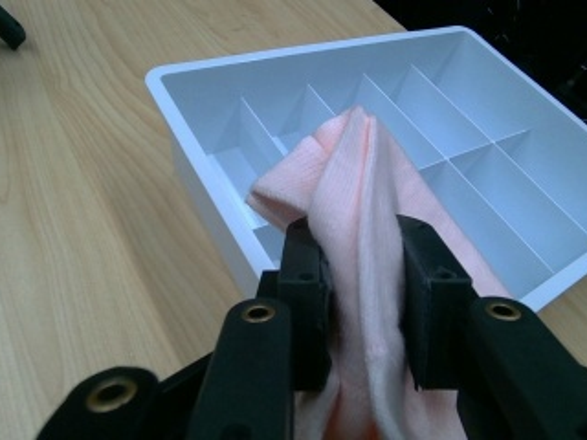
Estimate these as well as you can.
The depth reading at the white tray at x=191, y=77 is 269 mm.
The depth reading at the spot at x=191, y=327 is 247 mm.
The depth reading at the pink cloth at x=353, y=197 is 88 mm.
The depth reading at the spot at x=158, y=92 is 246 mm.
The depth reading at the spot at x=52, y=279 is 251 mm.
